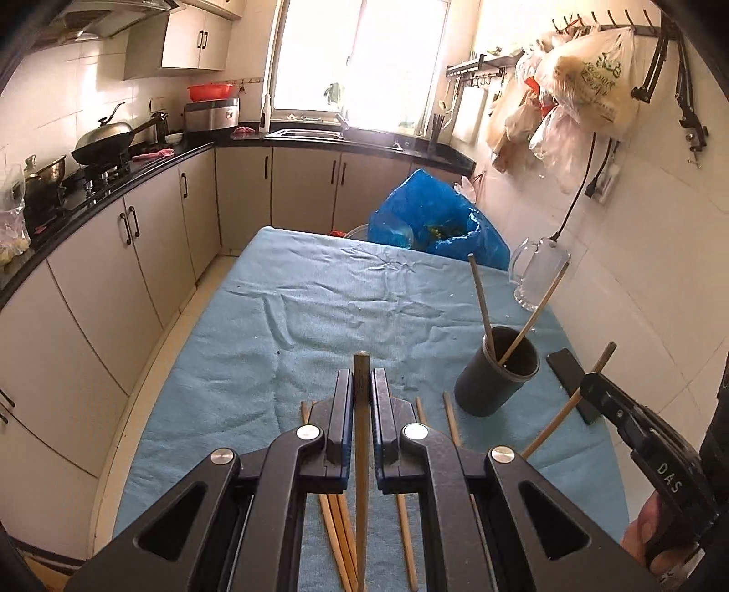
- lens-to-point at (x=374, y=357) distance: 38.5 cm
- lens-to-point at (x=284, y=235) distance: 58.7 cm
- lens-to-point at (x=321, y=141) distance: 125.5 cm
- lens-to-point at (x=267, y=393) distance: 31.1 cm
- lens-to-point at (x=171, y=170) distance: 91.7 cm
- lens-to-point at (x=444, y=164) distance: 131.8 cm
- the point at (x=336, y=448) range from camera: 7.3 cm
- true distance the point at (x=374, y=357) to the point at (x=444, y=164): 131.4 cm
